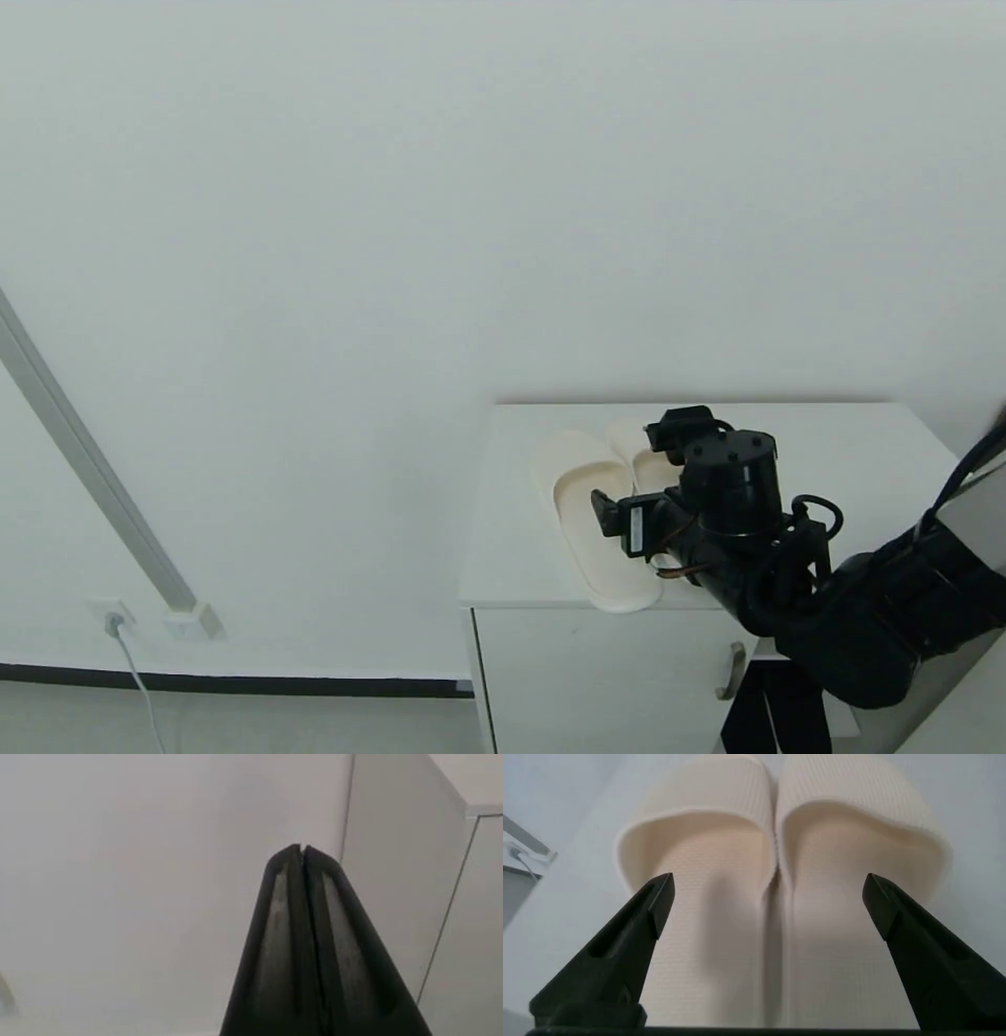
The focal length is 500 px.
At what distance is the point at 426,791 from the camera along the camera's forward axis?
410 mm

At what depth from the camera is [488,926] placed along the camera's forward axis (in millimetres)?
410

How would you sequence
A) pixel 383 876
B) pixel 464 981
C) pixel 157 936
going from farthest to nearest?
pixel 157 936 > pixel 383 876 > pixel 464 981

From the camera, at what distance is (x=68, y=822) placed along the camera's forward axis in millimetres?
652

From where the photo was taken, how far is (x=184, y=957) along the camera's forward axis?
2.795 ft

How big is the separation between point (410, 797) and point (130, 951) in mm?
541

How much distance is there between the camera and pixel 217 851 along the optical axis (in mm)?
705

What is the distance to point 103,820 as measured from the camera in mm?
655

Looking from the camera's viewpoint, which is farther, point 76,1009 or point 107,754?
point 76,1009

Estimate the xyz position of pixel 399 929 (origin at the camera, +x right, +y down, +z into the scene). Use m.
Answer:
(0.150, 0.035, 0.509)

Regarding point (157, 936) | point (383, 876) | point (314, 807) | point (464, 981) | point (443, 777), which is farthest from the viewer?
point (157, 936)

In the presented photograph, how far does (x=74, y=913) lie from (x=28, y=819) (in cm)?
17.4

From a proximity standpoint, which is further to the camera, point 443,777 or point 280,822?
point 280,822

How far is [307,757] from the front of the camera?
62.2 centimetres

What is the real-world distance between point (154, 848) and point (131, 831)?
0.133 feet

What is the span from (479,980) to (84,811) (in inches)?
19.61

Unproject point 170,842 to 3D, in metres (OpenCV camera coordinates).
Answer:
(-0.111, -0.073, 0.688)

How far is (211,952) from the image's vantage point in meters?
0.85

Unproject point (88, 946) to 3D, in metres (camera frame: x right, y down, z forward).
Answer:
(-0.260, 0.082, 0.811)

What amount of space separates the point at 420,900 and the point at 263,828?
0.952 feet

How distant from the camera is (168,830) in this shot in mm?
674

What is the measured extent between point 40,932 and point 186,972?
9.73 inches
